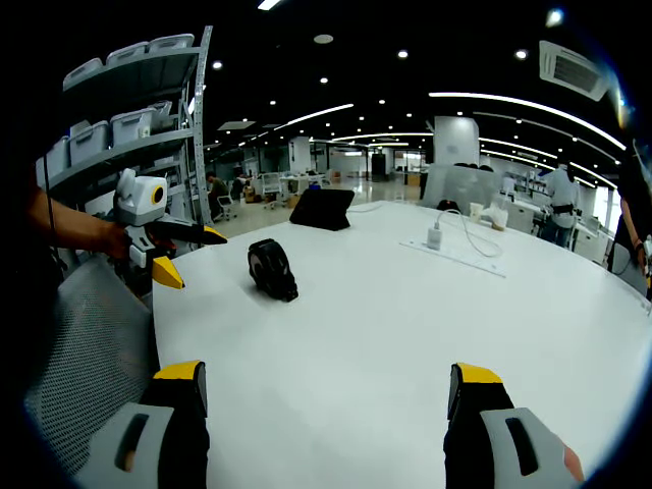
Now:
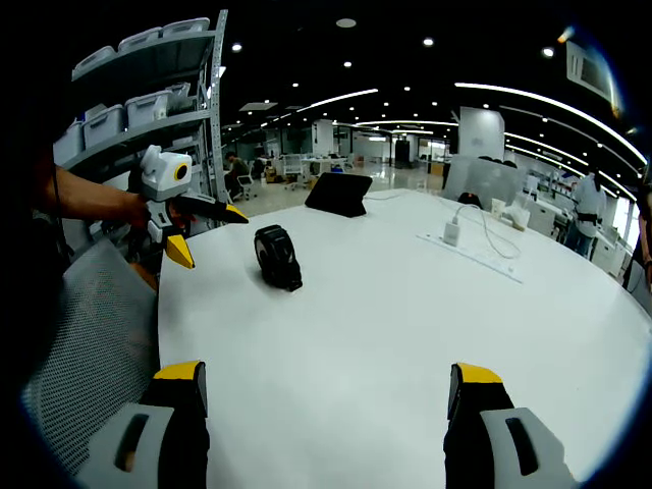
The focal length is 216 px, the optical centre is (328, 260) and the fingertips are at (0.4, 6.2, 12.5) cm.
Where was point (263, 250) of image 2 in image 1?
[258, 263]
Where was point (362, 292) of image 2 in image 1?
[355, 298]
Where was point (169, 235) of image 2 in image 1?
[154, 257]
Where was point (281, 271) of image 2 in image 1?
[277, 282]
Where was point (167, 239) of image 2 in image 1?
[152, 261]
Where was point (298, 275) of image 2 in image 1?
[294, 286]
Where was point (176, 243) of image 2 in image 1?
[163, 264]
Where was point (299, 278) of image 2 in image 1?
[294, 289]
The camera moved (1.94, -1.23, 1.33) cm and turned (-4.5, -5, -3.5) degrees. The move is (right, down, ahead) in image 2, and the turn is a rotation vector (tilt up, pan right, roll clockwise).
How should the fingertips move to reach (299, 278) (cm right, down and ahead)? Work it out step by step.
Same point in image 1: (294, 289)
Lens distortion: small
Without the rotation = (294, 289) rotated by (4.5, 5, 3.5) degrees = (312, 270)
Parallax in x = 312 − 299 = 13 px
Pixels from centre = 312 − 328 = -16 px
Depth = (focal length × move right − pixels from centre × move ahead) ÷ parallax = (216 × 1.94 − (-16) × 1.33) ÷ 13 = (419.04 − (-21.28)) ÷ 13 = 440.32 ÷ 13 = 33.9 cm
Right of the camera ≈ -4.7 cm
Down from the camera ≈ 2.9 cm
From the fingertips = (right, down, depth) − fingertips = (-4.7, 2.9, 33.9) − (0.4, 6.2, 12.5) = (-5.1, -3.3, 21.4) cm
If I closed now, would that point be between the fingertips? no
